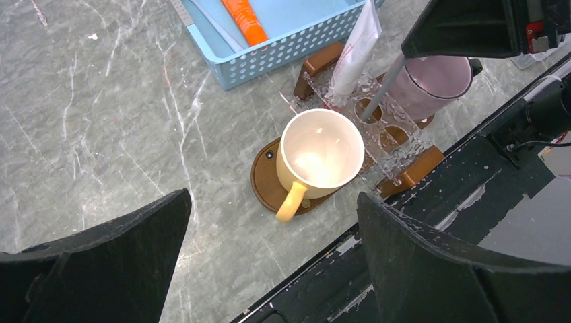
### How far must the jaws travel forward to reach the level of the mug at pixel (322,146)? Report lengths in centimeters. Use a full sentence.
Measured along the approach axis, the fingertips are short of the mug at pixel (322,146) by 15.0 cm.

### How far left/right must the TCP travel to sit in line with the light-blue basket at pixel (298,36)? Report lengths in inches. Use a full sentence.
Laterally, the light-blue basket at pixel (298,36) lies away from the gripper tips by 0.9 in to the right.

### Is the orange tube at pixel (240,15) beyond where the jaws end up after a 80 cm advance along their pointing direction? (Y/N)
N

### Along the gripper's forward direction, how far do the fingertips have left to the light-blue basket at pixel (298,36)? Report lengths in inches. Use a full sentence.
Along the tool axis, the light-blue basket at pixel (298,36) sits beyond the tool tip by 11.6 in.

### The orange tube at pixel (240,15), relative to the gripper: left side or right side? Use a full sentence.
In this image, the orange tube at pixel (240,15) sits on the gripper's left.

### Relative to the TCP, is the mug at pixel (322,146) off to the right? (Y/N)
Y

